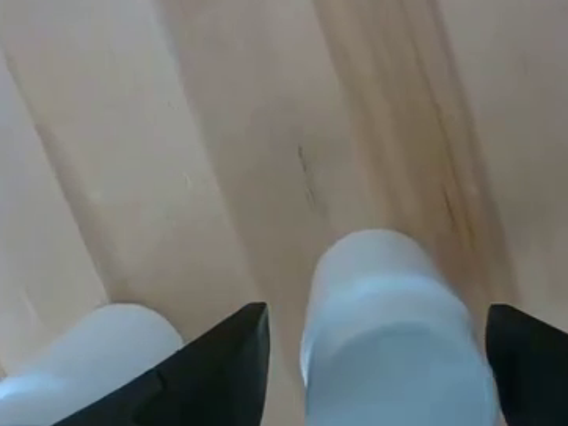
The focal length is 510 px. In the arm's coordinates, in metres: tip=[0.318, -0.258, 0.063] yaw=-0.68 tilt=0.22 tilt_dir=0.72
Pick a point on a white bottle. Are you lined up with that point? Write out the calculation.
White bottle: pixel (400, 396)
Spot straight below the gripper: (380, 326)
Gap right in the picture ≈ 0.000 m
Gap up in the picture ≈ -0.005 m
Picture right, in the arm's axes = (cos(yaw), sin(yaw)) = (cos(-0.68), sin(-0.68)) = (0.778, -0.629)
Picture up, in the arm's axes = (-sin(yaw), cos(yaw)) = (0.629, 0.778)
Move = gap right * picture right + gap up * picture up = 0.000 * (0.778, -0.629) + (-0.005) * (0.629, 0.778) = (-0.003, -0.004) m
Target = tip + move = (0.318, -0.258) + (-0.003, -0.004) = (0.315, -0.262) m
Length of the move = sqrt((-0.003)^2 + (-0.004)^2) = 0.005 m
Lined up (within 0.02 m)? 0.005 < 0.02, so yes
